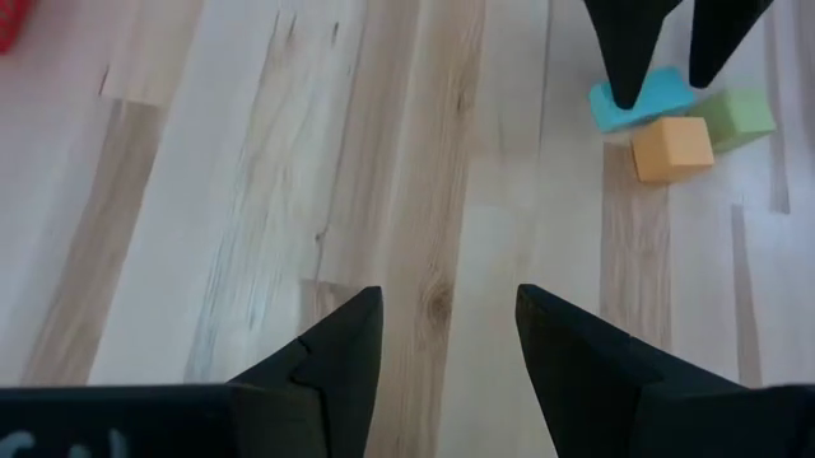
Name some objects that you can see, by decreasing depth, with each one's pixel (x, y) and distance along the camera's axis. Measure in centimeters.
- green block: [734, 118], 24.8 cm
- orange block: [669, 149], 23.7 cm

